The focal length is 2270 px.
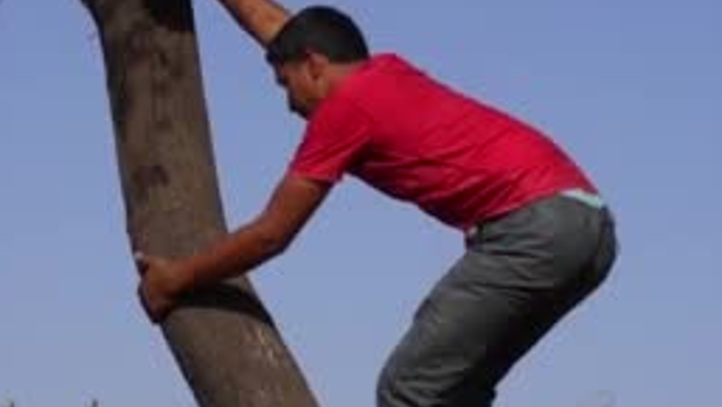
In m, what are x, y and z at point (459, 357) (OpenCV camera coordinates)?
(0.19, 0.30, 4.41)

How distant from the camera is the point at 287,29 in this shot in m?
4.71

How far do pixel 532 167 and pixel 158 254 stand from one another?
77 cm

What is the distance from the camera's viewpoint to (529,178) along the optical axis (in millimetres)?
4535

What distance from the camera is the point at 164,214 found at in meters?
4.62

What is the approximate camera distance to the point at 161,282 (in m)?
4.46

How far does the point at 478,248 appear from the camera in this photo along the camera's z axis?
4.49 m

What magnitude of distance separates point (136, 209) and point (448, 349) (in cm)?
73

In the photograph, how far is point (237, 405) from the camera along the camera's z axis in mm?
4351

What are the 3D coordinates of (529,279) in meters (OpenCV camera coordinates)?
(0.33, 0.15, 4.45)

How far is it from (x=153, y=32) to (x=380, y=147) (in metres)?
0.56

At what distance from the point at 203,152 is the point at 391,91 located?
16.5 inches

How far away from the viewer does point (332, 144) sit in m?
4.51

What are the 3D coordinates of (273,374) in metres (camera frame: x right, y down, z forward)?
(-0.17, 0.33, 4.39)

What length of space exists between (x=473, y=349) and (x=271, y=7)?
1.15m

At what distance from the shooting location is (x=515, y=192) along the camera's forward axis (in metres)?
4.52

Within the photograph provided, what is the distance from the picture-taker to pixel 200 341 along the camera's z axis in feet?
14.6

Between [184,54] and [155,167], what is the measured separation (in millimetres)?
252
